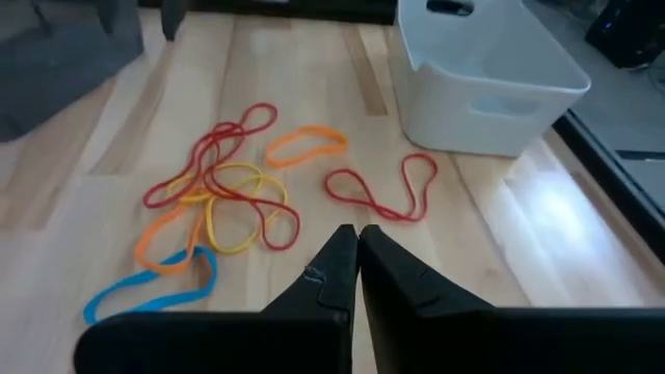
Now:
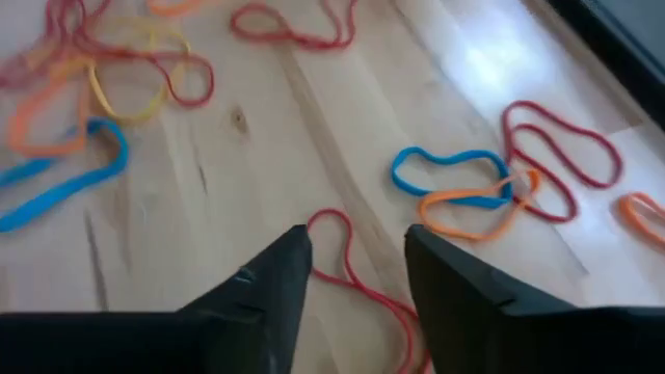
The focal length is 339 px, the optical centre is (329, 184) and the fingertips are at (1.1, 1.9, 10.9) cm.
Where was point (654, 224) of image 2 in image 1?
out of view
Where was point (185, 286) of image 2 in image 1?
out of view
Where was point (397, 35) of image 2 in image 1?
[467, 221]
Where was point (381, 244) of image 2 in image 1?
out of view
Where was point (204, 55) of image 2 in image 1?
[295, 208]
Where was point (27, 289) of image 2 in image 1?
out of view
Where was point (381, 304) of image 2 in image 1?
out of view
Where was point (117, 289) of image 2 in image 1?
out of view
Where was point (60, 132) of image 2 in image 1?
[171, 252]
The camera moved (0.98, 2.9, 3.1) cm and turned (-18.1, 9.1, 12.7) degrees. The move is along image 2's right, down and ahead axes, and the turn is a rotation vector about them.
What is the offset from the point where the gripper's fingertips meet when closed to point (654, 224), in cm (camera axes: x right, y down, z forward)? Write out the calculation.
Match in image 1: out of view, so can't triangulate
Estimated depth: about 20.1 cm
Right of the camera: about 19.5 cm
Down from the camera: about 2.4 cm
From the fingertips = (right, down, depth) - fingertips = (19.5, 2.4, 20.1) - (1.1, 1.9, 10.9) = (18.4, 0.5, 9.2) cm
Would the fingertips close on that exact spot? no
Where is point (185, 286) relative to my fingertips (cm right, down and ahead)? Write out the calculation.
Match in image 1: out of view, so can't triangulate
Estimated depth: about 15.2 cm
Right of the camera = (x - centre x) * depth / focal length = (185 - 329) * 15.2 / 339 = -6.5 cm
Down from the camera = (y - centre y) * depth / focal length = (286 - 184) * 15.2 / 339 = 4.6 cm
From the fingertips = (right, down, depth) - fingertips = (-6.5, 4.6, 15.2) - (1.1, 1.9, 10.9) = (-7.6, 2.7, 4.3) cm
Would the fingertips close on that exact spot? no
